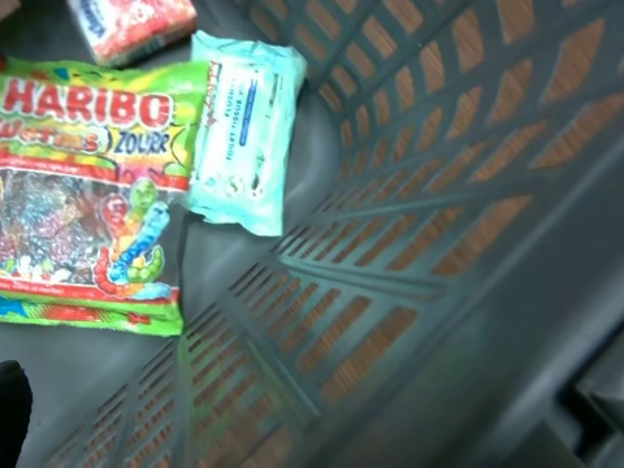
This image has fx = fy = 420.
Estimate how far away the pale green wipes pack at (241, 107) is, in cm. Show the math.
True size ≈ 12.1 cm
Edges: (225, 222), (251, 42)
Size in the image = √((251 - 225)² + (222 - 42)²) = 182 px
Depth = focal length · true size / size in the image = 420 · 12.1 / 182 = 27.9 cm
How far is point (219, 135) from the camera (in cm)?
27.1
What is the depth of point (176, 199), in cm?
26.3
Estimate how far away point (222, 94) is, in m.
0.270
